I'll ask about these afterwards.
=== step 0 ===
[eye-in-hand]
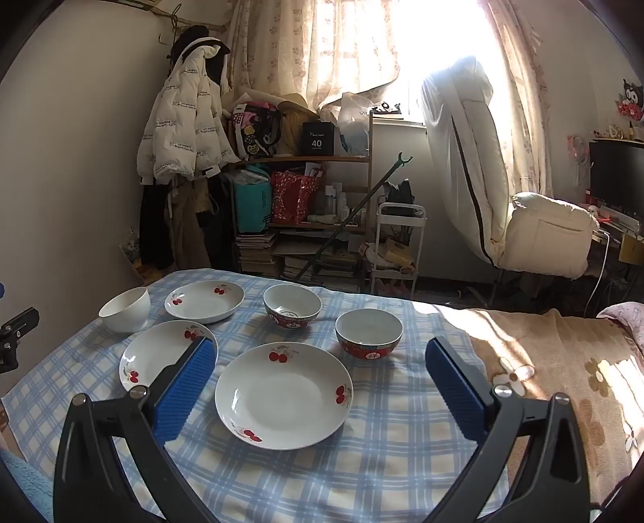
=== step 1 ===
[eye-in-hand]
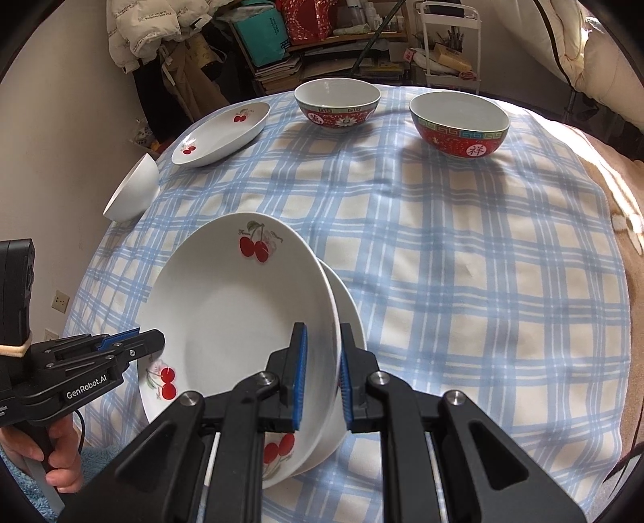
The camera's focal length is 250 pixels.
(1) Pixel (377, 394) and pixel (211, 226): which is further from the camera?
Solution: pixel (211, 226)
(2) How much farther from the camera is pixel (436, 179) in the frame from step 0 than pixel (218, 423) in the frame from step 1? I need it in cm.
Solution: 112.5
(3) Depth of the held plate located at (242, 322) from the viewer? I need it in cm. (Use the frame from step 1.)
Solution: 15.6
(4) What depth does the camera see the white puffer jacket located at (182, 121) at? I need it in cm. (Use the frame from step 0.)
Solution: 77.9
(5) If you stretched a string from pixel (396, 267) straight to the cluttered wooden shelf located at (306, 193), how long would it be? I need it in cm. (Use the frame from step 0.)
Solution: 53.8
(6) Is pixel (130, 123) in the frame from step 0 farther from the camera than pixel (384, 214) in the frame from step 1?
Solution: yes
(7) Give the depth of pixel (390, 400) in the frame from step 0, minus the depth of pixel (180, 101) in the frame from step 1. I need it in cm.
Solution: -49.4
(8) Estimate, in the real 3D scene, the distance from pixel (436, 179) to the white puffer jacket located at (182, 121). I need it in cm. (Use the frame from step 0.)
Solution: 128.0
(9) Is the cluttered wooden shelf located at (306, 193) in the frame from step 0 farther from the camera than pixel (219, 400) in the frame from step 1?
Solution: yes
